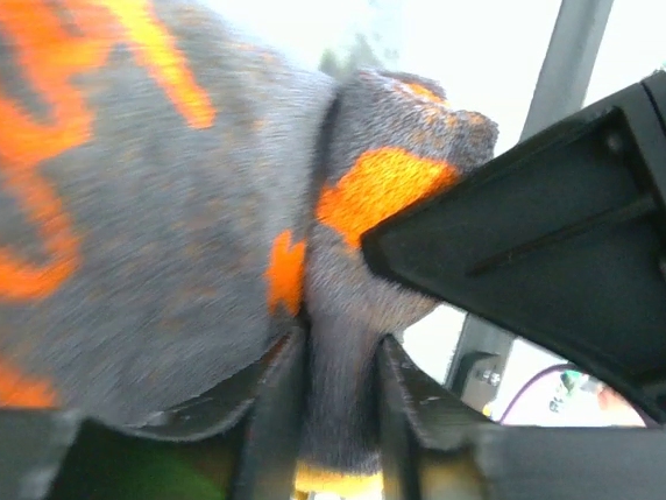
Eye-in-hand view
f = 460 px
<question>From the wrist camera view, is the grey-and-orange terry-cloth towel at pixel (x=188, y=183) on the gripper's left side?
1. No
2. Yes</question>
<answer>2</answer>
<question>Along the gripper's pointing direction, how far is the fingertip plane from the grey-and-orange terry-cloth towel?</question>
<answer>0.6 centimetres.</answer>
